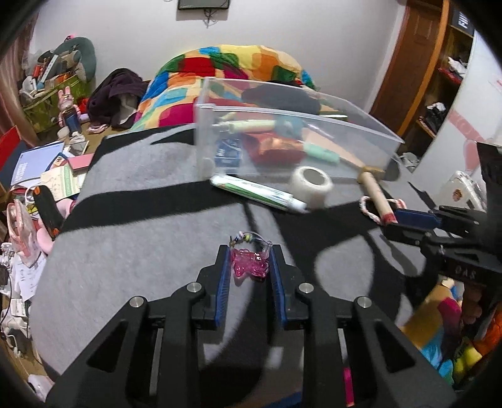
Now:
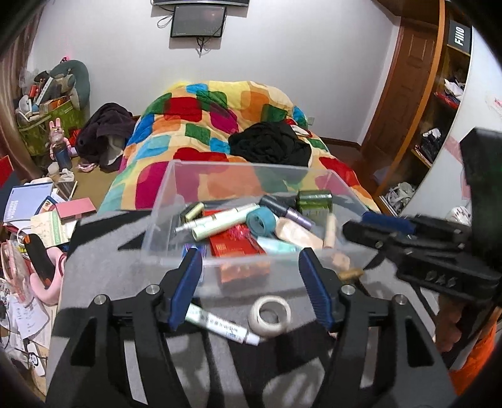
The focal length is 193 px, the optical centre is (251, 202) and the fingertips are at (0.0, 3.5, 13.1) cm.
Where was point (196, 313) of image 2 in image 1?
[236, 180]
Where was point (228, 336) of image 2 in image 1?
[273, 200]
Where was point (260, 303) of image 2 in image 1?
[303, 169]
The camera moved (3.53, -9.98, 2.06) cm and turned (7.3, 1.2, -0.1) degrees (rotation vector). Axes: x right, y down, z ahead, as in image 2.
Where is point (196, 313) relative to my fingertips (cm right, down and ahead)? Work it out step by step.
Same point in image 1: (236, 180)
Lens distortion: too large to triangulate
Depth by eye ~ 15.0 cm
Right of the camera ~ -5.0 cm
Down from the camera ~ 10.1 cm
Offset = (right, down, depth) - fingertips = (-5.0, 10.1, 15.0) - (0.0, 3.5, 13.1) = (-5.0, 6.6, 1.9) cm
Between the fingers? no
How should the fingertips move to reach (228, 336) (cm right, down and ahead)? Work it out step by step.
Same point in image 1: (273, 200)
Lens distortion: too large to triangulate
Depth by eye ~ 13.8 cm
Right of the camera ~ -2.0 cm
Down from the camera ~ 11.7 cm
Offset = (right, down, depth) - fingertips = (-2.0, 11.7, 13.8) - (0.0, 3.5, 13.1) = (-2.0, 8.2, 0.7) cm
Between the fingers? no
